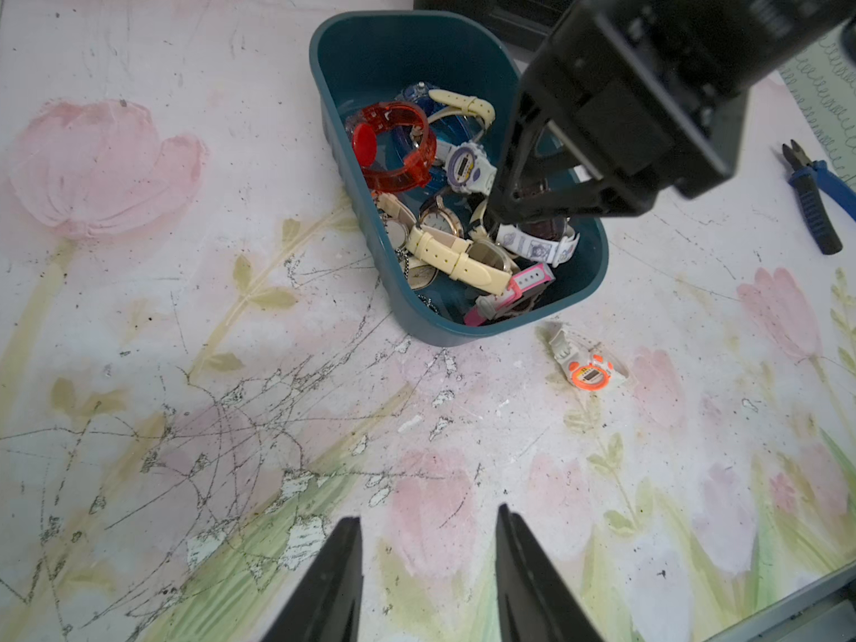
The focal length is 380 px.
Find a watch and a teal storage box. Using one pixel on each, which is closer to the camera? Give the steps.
Watch: pixel (435, 246), depth ≈ 23.9 cm
Teal storage box: pixel (376, 52), depth ≈ 29.5 cm
Comparison: 23.9 < 29.5
Answer: watch
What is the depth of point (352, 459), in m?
0.239
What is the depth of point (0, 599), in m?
0.176
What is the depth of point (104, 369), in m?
0.217
